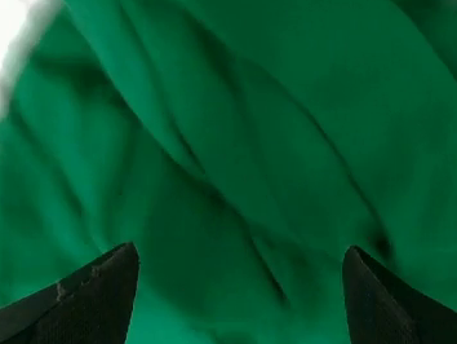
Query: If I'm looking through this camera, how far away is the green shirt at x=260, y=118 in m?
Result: 0.153
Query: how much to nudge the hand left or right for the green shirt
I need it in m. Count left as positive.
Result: -0.006
